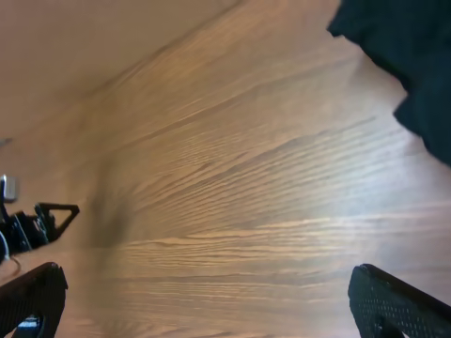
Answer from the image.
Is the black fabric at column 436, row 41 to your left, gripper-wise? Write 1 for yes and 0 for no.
0
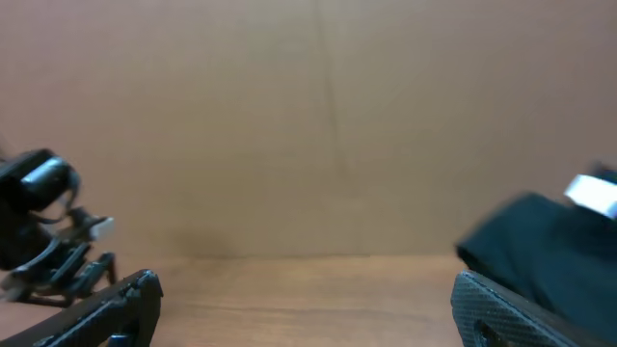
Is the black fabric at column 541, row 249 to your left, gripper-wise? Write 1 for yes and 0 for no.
0
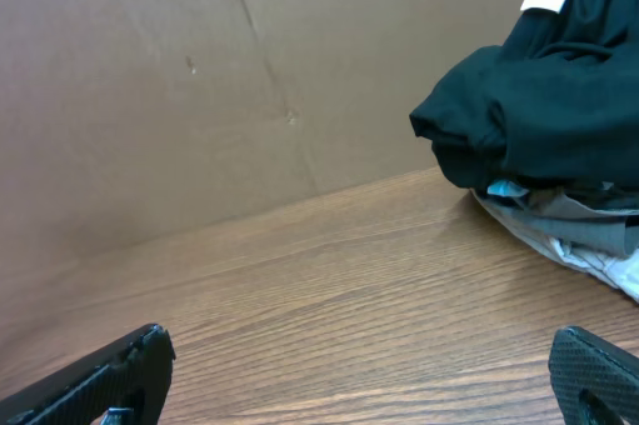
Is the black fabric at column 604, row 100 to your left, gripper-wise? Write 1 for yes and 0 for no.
0
